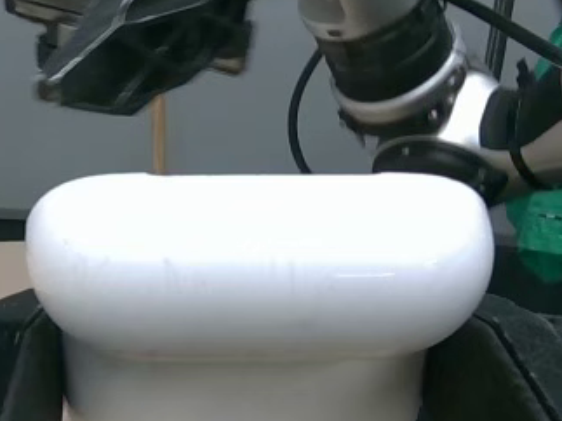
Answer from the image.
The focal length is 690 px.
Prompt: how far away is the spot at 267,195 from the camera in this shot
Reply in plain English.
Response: Seen from the camera, the spot at 267,195 lies at a depth of 7.7 centimetres.

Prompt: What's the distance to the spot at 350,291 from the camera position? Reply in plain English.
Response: The distance from the camera to the spot at 350,291 is 7.5 centimetres.

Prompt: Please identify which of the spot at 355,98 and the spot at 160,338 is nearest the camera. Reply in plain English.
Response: Of the spot at 355,98 and the spot at 160,338, nearest the camera position is the spot at 160,338.

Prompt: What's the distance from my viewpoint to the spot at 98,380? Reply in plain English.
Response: The spot at 98,380 sits 8.3 centimetres from the camera.

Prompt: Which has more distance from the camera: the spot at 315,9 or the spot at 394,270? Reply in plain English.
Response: Comparing how far the spot at 394,270 and the spot at 315,9 are from the camera, the farther is the spot at 315,9.

